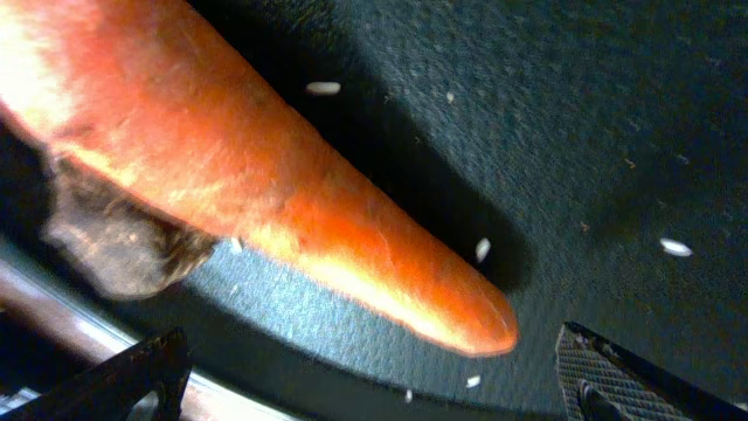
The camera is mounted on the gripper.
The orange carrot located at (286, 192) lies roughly 4.6 centimeters from the fingertips.
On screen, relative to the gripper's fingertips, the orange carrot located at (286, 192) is higher.
